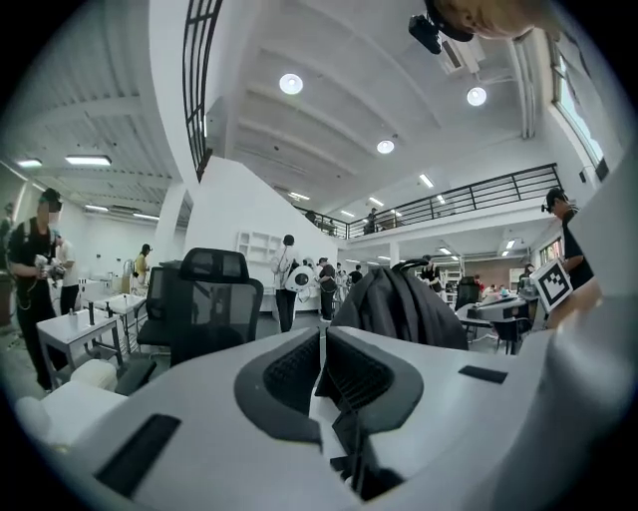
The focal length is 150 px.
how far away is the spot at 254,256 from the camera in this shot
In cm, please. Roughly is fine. 322cm
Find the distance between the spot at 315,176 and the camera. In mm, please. 5378mm
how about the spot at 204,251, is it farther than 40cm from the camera yes
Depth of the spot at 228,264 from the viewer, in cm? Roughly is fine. 74cm
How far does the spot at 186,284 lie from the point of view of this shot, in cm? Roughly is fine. 63cm
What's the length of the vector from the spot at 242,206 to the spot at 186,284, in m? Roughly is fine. 3.00m
